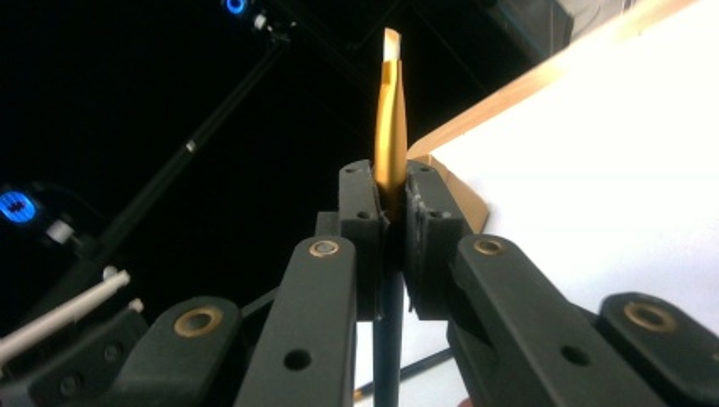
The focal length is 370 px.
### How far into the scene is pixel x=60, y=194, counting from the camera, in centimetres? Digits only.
92.7

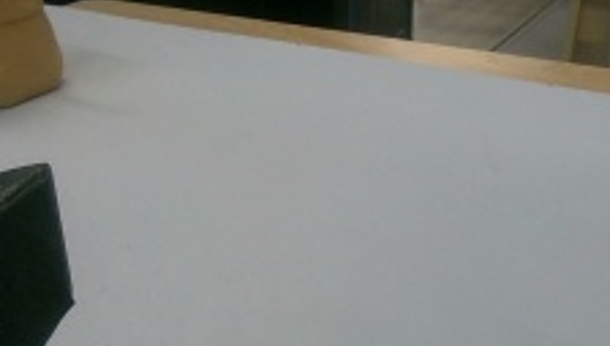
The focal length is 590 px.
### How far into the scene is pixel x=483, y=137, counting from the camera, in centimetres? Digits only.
33.3

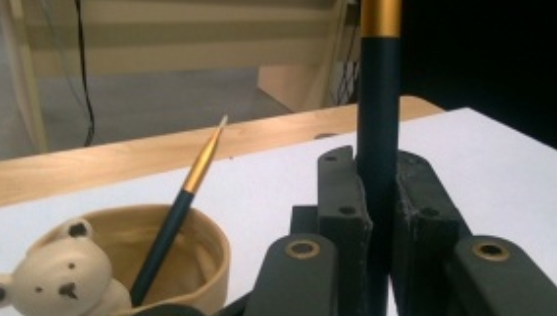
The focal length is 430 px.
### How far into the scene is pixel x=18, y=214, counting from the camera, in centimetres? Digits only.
30.6

